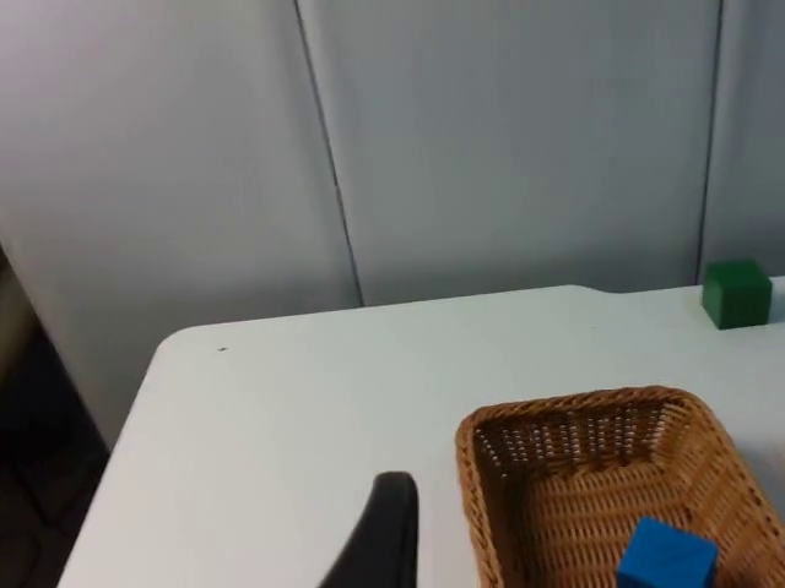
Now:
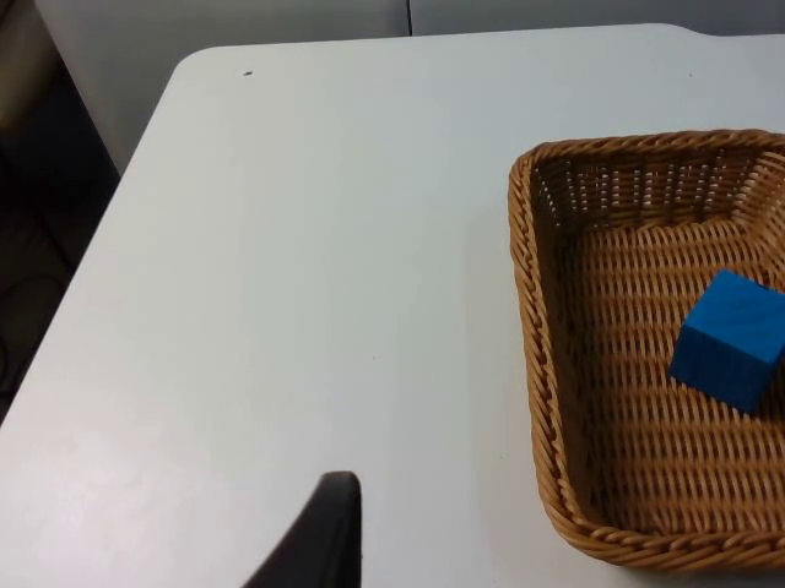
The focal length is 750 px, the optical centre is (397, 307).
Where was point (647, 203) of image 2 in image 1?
[577, 452]
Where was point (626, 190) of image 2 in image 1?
[557, 442]
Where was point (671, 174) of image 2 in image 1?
[591, 426]
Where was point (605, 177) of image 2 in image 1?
[537, 432]
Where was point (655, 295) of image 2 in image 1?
[596, 538]
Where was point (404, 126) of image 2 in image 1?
[362, 390]
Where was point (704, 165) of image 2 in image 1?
[618, 417]
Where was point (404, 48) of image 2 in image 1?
[358, 318]
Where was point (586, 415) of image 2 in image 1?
out of view
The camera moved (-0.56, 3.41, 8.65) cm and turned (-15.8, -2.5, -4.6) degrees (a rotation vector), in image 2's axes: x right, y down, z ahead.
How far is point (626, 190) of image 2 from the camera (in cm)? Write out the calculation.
In image 1: (557, 442)
Lens distortion: small
Without the rotation = (557, 442) rotated by (15.8, 2.5, 4.6) degrees = (586, 248)
Shift in y = 248 − 190 = 58 px
Pixels from centre = 248 − 307 = -59 px
Depth = (focal length × move down − pixels from centre × move ahead) ÷ shift = (750 × 3.41 − (-59) × 8.65) ÷ 58 = (2557.5 − (-510.35)) ÷ 58 = 3067.85 ÷ 58 = 52.9 cm
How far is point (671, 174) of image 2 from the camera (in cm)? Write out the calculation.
In image 1: (591, 426)
Lens distortion: small
Without the rotation = (591, 426) rotated by (15.8, 2.5, 4.6) degrees = (623, 235)
Shift in y = 235 − 174 = 61 px
Pixels from centre = 235 − 307 = -72 px
Depth = (focal length × move down − pixels from centre × move ahead) ÷ shift = (750 × 3.41 − (-72) × 8.65) ÷ 61 = (2557.5 − (-622.8)) ÷ 61 = 3180.3 ÷ 61 = 52.1 cm
